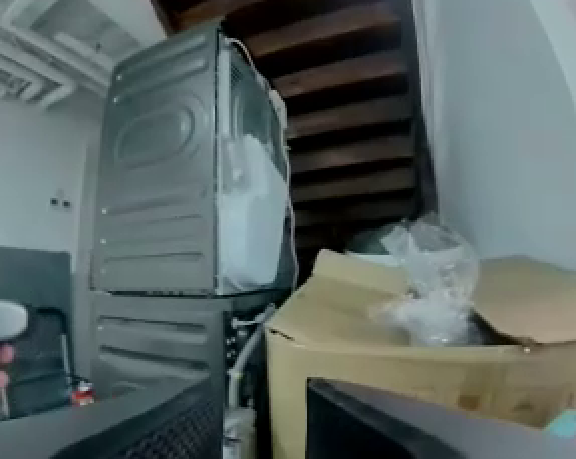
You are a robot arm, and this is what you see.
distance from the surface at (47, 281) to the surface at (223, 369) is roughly 1.8 metres
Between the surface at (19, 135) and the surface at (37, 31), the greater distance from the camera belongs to the surface at (19, 135).
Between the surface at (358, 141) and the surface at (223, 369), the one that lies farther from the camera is the surface at (358, 141).
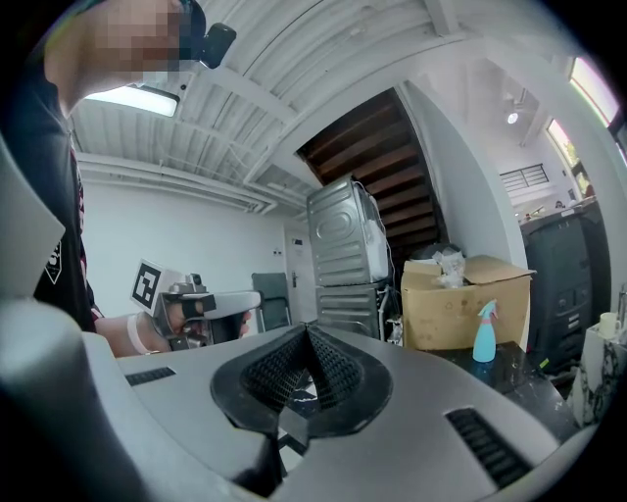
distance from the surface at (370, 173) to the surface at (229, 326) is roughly 2.0 metres
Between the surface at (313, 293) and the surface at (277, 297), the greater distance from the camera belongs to the surface at (313, 293).
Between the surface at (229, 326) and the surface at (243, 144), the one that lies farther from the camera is the surface at (243, 144).
